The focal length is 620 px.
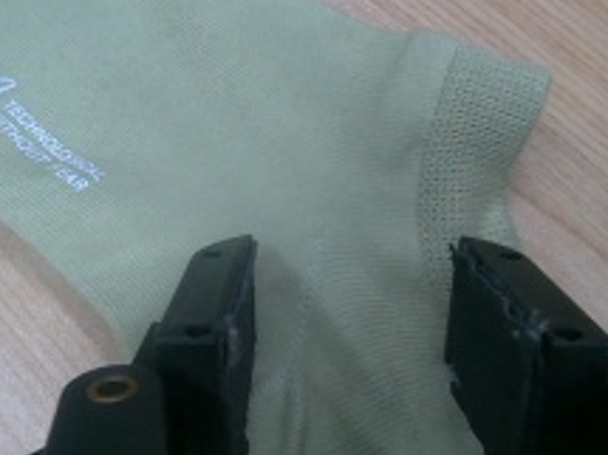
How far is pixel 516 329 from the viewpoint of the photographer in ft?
0.244

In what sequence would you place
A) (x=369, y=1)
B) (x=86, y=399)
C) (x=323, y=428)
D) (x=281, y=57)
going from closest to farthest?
(x=86, y=399) → (x=323, y=428) → (x=281, y=57) → (x=369, y=1)

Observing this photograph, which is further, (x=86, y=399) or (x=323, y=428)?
(x=323, y=428)

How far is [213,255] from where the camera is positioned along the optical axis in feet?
0.295

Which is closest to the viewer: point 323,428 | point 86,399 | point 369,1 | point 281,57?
point 86,399

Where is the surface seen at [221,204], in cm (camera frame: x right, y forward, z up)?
(-1.3, 10.1, 0.4)

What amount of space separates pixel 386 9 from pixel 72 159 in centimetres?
7.6

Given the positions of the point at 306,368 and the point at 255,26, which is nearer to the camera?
the point at 306,368

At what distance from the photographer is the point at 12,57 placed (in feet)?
0.426

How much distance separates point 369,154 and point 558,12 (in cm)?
6.9

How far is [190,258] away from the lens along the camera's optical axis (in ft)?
0.315

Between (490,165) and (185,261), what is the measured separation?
5.1 cm

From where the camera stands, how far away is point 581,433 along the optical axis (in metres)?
0.071

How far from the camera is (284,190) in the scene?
0.102 m

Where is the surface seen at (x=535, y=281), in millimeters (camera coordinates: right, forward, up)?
(31, 82, -7)

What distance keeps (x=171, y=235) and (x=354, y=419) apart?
4.0 cm

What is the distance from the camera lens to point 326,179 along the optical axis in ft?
0.334

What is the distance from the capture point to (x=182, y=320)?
72 mm

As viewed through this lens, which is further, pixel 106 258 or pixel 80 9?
pixel 80 9

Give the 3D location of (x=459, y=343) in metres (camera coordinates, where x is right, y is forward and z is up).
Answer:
(0.023, 0.089, -0.017)

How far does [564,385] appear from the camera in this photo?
0.228 feet

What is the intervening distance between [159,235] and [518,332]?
5.5cm

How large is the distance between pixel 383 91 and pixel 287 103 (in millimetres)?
17
